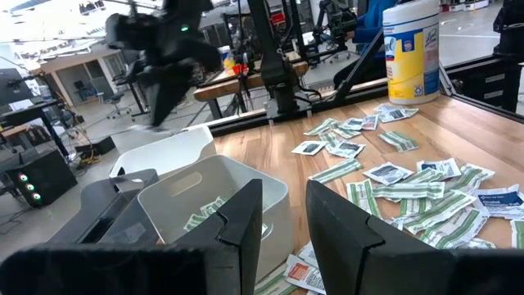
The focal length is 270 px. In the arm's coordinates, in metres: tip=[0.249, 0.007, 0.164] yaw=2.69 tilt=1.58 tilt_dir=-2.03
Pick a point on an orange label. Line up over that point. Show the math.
Orange label: at (299, 271)
Where the gripper would land: below the image
Offset right in the image ≈ -0.016 m
Offset up in the image ≈ 0.131 m
Image right, in the arm's axes = (cos(yaw), sin(yaw)) = (cos(2.69), sin(2.69)) = (-0.900, 0.436)
Image up, in the arm's axes = (-sin(yaw), cos(yaw)) = (-0.436, -0.900)
Move = offset right * image right + offset up * image up = -0.016 * (-0.900, 0.436) + 0.131 * (-0.436, -0.900) = (-0.043, -0.125) m
Goal = tip + move = (0.249, 0.007) + (-0.043, -0.125) = (0.206, -0.118) m
Length of the move = sqrt((-0.043)^2 + (-0.125)^2) = 0.132 m
Lined up before the move (within 0.02 m)? 0.132 >= 0.02, so no
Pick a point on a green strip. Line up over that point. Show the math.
Green strip: at (464, 228)
Where the gripper would land: below the image
Offset right in the image ≈ 0.167 m
Offset up in the image ≈ 0.141 m
Image right, in the arm's axes = (cos(yaw), sin(yaw)) = (cos(2.69), sin(2.69)) = (-0.900, 0.436)
Image up, in the arm's axes = (-sin(yaw), cos(yaw)) = (-0.436, -0.900)
Move = offset right * image right + offset up * image up = 0.167 * (-0.900, 0.436) + 0.141 * (-0.436, -0.900) = (-0.212, -0.054) m
Goal = tip + move = (0.249, 0.007) + (-0.212, -0.054) = (0.037, -0.047) m
Length of the move = sqrt((-0.212)^2 + (-0.054)^2) = 0.219 m
Lined up before the move (within 0.02 m)? 0.219 >= 0.02, so no
